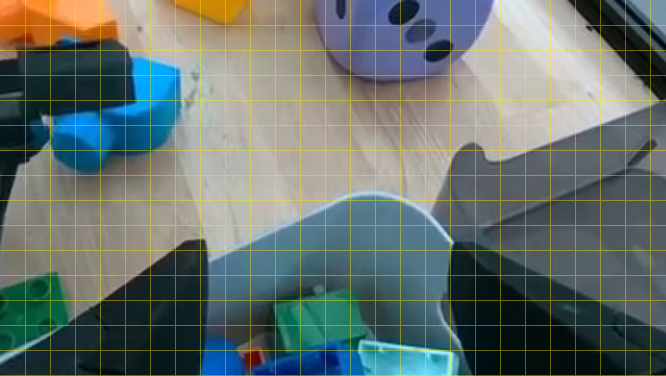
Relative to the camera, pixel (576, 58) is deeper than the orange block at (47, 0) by 101 mm.
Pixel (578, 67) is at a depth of 371 mm.
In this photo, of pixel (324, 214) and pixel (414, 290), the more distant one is pixel (414, 290).
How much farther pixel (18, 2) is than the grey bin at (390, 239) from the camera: 72 mm.
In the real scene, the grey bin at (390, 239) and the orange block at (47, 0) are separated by 215 mm, point to point.
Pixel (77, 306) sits 224 mm from the camera.
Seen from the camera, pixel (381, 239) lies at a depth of 204 mm.
